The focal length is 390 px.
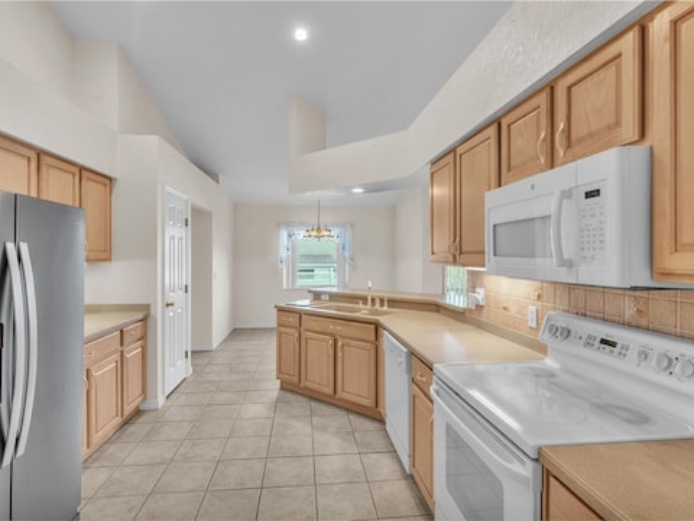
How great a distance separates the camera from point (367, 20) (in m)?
3.15

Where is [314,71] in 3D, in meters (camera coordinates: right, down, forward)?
(-0.33, -1.88, 3.88)

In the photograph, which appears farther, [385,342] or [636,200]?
[385,342]

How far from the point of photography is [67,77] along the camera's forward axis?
342 centimetres

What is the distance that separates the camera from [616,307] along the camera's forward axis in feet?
5.25

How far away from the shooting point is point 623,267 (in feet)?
3.71

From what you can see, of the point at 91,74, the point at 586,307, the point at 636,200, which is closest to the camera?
the point at 636,200

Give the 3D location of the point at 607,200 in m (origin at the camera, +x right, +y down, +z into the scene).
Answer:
(0.77, -0.18, 1.16)

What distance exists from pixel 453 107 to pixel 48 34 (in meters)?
3.30

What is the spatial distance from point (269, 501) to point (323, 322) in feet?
5.45

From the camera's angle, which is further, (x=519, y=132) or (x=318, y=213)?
(x=318, y=213)

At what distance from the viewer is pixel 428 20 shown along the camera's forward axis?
10.1 ft

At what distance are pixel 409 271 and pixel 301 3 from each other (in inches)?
179

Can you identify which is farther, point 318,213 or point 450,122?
point 318,213

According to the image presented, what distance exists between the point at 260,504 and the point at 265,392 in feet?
6.13

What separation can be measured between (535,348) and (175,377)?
3.57 metres

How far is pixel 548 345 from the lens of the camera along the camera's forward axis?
6.00 feet

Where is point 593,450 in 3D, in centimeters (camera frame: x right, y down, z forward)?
(65, 51, 105)

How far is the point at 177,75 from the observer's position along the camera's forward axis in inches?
161

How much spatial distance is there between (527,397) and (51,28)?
4.29m

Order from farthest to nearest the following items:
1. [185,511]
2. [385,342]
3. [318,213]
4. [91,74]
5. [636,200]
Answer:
1. [318,213]
2. [91,74]
3. [385,342]
4. [185,511]
5. [636,200]

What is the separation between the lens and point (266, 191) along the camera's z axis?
274 inches

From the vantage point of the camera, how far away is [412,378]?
2.35 metres
